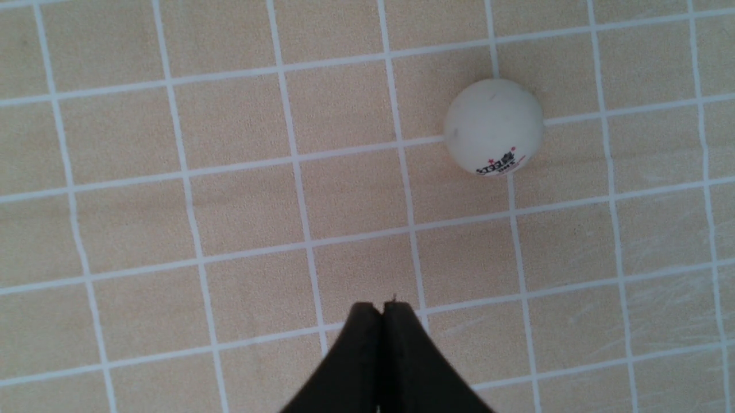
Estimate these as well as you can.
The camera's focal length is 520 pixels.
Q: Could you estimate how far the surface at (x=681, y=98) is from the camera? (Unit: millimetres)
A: 244mm
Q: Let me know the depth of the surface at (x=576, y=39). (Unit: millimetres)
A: 238mm
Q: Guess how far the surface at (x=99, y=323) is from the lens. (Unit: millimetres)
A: 226mm
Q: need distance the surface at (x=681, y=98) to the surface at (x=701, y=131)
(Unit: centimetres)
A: 1.9cm
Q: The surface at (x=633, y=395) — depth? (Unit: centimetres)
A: 25.2cm
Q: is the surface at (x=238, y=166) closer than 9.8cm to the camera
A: No
